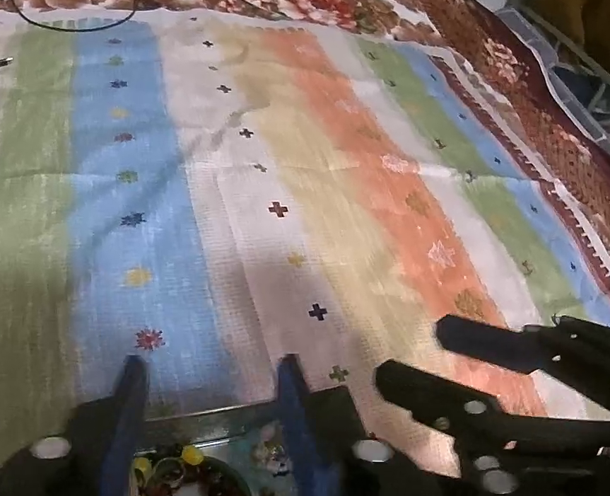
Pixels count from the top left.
In this picture, how far from the camera is point (215, 172)? Reply in plain English. -> Somewhere near 43.0 centimetres.
Can you estimate how far point (424, 10) is from point (215, 172)? Reply in plain English. -> Around 86.9 centimetres, point to point.
Depth of point (166, 343) from the viewer? Reply in plain English. -> Its depth is about 30.7 centimetres.
How far does point (254, 280) lie from the point of view of this shot? Reply in plain English. -> I'd say 36.7 centimetres.
distance camera point (229, 61)
Reply in plain English. -> Its depth is about 59.5 centimetres.
Estimate how far from the lens point (424, 10) is. Reply in plain English. -> Depth: 97.6 centimetres.
How far from point (229, 61) is point (324, 358)? Reply in plain English. -> Estimated: 45.9 centimetres.
Is point (324, 358) or point (244, 155) the nearer one? Reply in plain English. -> The nearer one is point (324, 358).
